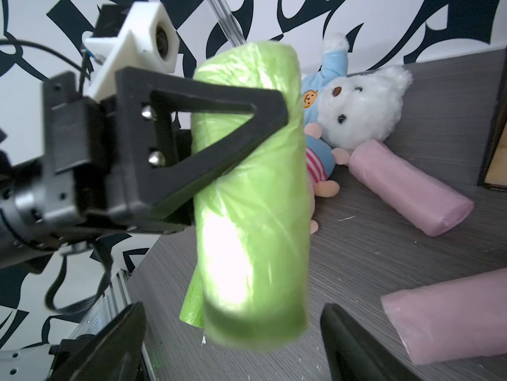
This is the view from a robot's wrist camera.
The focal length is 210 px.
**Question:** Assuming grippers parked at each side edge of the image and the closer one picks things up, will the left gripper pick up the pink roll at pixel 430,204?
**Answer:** No.

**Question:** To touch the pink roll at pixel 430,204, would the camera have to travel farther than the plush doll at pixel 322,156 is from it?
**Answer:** No.

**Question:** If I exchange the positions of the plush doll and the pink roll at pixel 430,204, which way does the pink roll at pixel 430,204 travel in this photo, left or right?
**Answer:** Left.

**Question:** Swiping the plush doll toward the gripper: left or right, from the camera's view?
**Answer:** Left.

